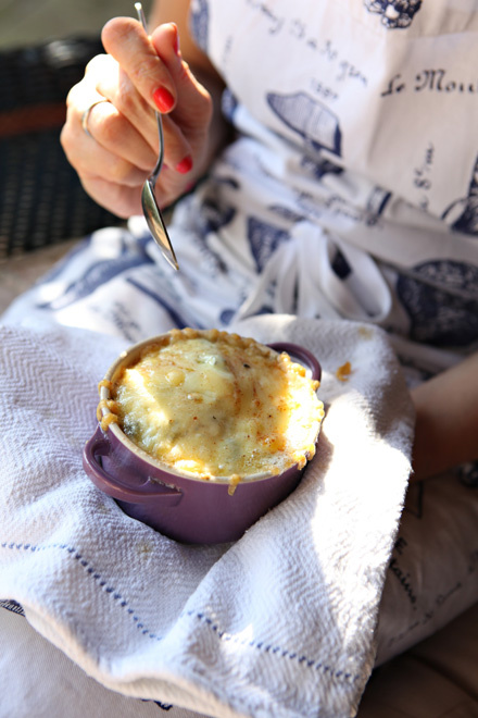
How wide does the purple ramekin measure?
9.9 cm

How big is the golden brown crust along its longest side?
10.9 cm

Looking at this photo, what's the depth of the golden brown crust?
49.4 cm

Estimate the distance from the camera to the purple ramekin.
47.2 cm

